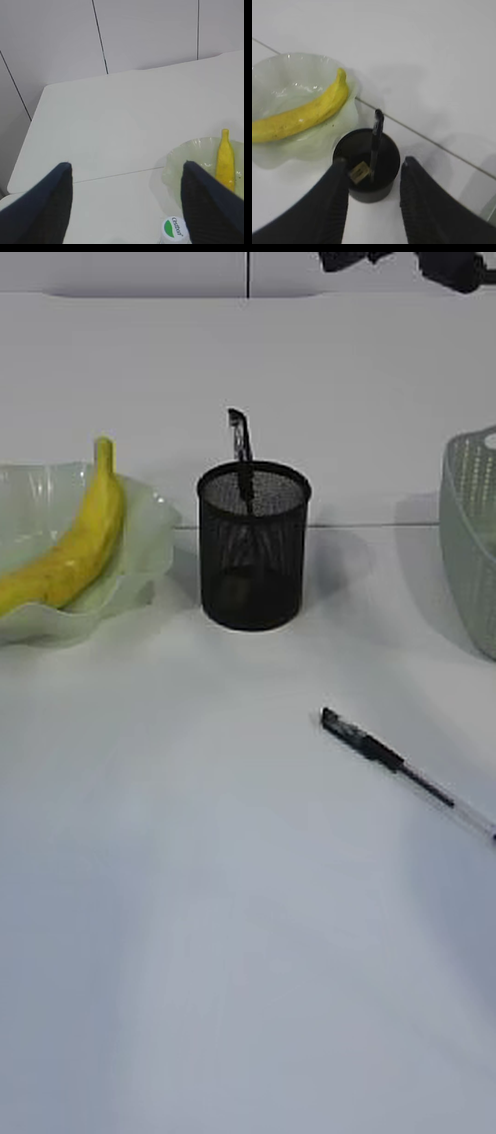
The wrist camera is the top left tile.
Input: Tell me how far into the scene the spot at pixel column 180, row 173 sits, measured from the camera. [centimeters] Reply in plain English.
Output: The distance between the lens and the spot at pixel column 180, row 173 is 54.5cm.
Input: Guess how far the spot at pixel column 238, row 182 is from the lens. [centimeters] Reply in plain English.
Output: Looking through the camera, the spot at pixel column 238, row 182 is about 53.7cm away.
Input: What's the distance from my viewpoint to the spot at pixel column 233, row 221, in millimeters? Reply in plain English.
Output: Relative to the camera, the spot at pixel column 233, row 221 sits at a depth of 72mm.
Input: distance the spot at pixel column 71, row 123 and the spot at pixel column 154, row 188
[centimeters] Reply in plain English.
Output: The straight-line distance between the spot at pixel column 71, row 123 and the spot at pixel column 154, row 188 is 39.1cm.
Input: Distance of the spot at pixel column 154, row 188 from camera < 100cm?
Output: Yes
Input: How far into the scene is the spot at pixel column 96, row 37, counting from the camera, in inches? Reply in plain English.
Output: In camera coordinates, the spot at pixel column 96, row 37 has a depth of 39.6in.
